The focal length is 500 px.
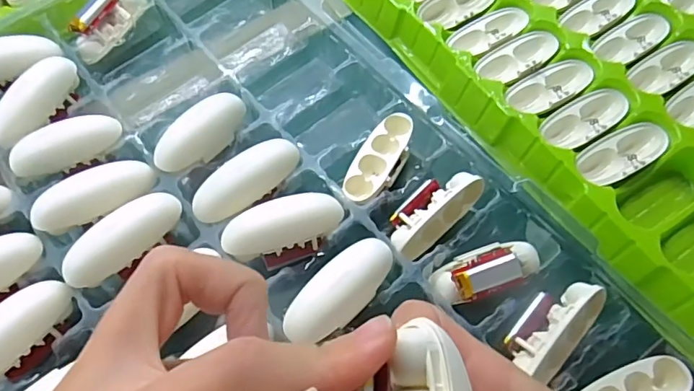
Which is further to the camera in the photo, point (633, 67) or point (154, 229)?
point (633, 67)

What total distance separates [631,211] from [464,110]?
0.391 ft

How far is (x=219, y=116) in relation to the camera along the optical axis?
0.31 meters

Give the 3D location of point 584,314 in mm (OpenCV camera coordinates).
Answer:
(120, 60, 255)

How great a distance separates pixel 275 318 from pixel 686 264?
9.12 inches

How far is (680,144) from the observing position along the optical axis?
0.993 feet

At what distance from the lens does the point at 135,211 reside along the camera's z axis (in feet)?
0.89

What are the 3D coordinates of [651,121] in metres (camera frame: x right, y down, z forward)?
(0.189, -0.046, 0.313)

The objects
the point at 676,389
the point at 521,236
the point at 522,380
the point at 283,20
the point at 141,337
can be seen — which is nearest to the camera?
the point at 141,337

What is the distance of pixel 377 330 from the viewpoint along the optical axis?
12.4 centimetres

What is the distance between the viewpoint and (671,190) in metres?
0.31

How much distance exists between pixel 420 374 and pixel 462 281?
0.454 ft

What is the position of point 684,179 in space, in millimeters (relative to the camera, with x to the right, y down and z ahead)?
(209, -10, 312)

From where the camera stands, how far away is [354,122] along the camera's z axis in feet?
1.17

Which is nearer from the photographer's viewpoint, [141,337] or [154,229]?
[141,337]

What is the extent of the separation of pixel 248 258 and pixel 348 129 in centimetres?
12.6

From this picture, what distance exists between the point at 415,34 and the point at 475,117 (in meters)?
0.08

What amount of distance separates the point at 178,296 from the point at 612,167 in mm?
273

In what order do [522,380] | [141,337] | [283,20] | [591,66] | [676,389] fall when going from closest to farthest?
[141,337], [522,380], [676,389], [591,66], [283,20]

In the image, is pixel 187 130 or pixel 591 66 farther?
pixel 591 66

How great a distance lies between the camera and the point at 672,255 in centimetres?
29.2

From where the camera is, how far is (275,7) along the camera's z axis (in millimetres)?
381

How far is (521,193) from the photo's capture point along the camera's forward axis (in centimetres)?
27.7
